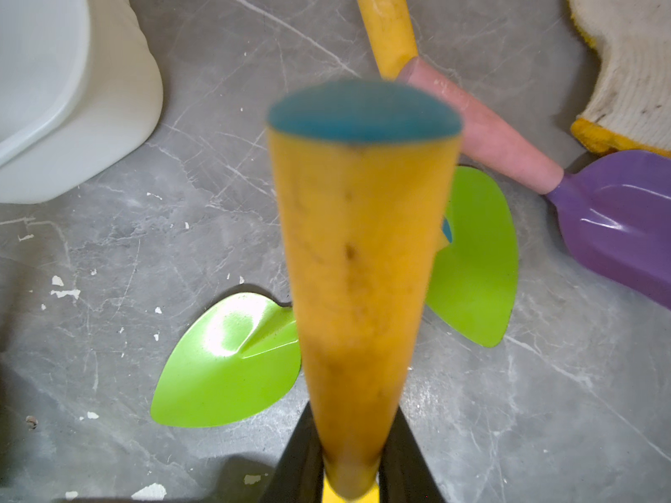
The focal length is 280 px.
- How far is point [30, 425] from me, looking through this camera (cm)? Round it. Digits only.
= 22
- Which of these two is further from the camera: point [78, 125], point [210, 399]?
= point [210, 399]
- Which of point [173, 184] and point [473, 202] is at the front, depth-wise?
= point [473, 202]
- Please report the distance between the lens and point [80, 58]. I need it in cm. Round it. Digits only.
= 13
